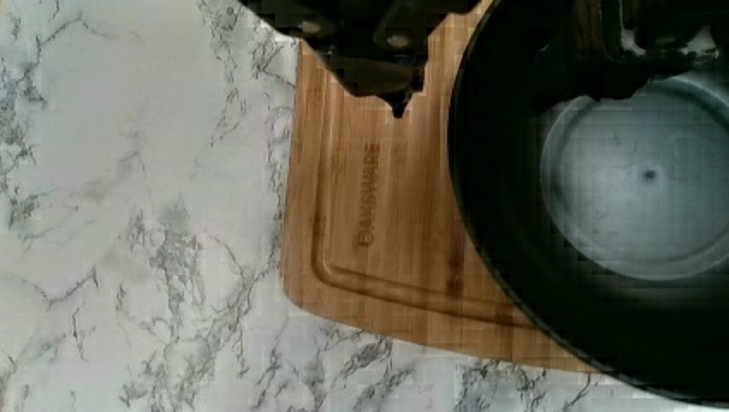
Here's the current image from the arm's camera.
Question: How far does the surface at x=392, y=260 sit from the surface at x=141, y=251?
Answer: 0.140 m

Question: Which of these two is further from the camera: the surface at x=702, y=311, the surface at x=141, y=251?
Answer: the surface at x=141, y=251

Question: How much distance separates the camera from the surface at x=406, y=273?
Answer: 0.241 m

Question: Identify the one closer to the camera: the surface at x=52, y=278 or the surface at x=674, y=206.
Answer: the surface at x=674, y=206

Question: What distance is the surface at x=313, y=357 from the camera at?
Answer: 0.261 m

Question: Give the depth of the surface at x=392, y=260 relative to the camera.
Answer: 0.242 m

